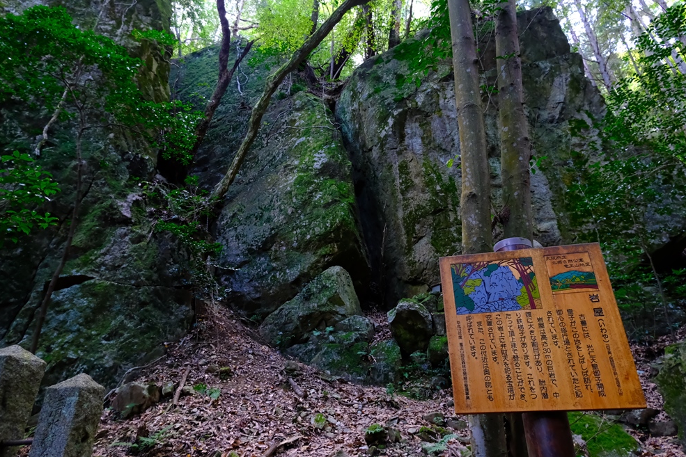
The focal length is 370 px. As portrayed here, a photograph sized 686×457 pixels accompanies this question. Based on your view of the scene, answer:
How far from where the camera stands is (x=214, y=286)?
7566mm

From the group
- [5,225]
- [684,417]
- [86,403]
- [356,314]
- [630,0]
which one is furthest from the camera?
[630,0]

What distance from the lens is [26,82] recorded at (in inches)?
210

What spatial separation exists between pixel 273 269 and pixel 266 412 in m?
4.05

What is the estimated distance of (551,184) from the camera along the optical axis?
843cm

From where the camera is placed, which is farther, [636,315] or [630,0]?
[630,0]

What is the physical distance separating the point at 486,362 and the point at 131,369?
5.23 m

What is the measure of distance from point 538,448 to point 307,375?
4.28 meters

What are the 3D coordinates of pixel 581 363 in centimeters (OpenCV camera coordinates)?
(132, 75, 206)

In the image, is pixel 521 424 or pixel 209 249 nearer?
pixel 521 424

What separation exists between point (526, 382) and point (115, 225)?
6989 mm

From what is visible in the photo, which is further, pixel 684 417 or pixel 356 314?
pixel 356 314

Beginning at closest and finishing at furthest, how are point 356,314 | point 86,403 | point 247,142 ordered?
point 86,403
point 356,314
point 247,142

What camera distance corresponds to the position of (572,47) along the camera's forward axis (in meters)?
14.4

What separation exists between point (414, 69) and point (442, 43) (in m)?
0.51

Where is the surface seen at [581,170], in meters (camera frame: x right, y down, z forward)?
(5.43, -1.33, 8.42)

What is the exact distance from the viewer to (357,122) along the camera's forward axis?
436 inches

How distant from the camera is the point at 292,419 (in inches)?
176

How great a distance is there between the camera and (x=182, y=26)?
14640 millimetres

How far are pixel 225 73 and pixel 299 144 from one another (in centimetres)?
295

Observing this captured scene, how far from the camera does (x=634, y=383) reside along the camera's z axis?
6.43 feet

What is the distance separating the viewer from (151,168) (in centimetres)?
813

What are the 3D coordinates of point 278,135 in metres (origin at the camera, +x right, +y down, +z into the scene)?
(-1.90, -2.77, 10.99)
